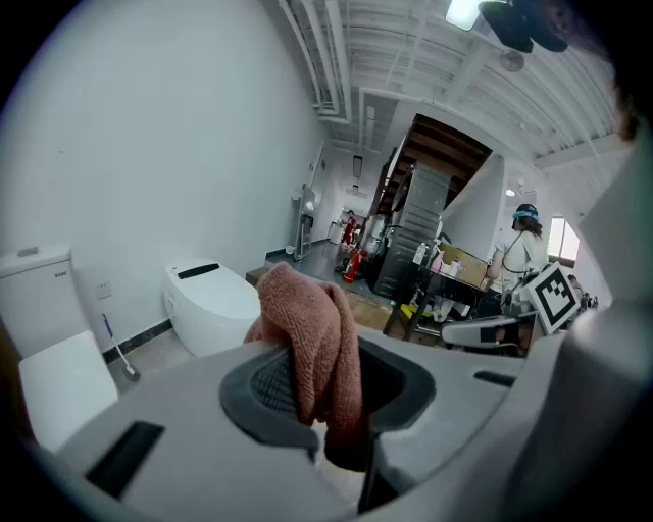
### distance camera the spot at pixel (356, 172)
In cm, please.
Roughly 382 cm.

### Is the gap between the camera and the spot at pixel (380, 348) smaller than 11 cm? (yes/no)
Yes.

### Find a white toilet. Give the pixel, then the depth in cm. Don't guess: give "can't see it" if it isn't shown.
(209, 303), 62 cm

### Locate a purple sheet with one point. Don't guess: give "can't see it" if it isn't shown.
can't see it

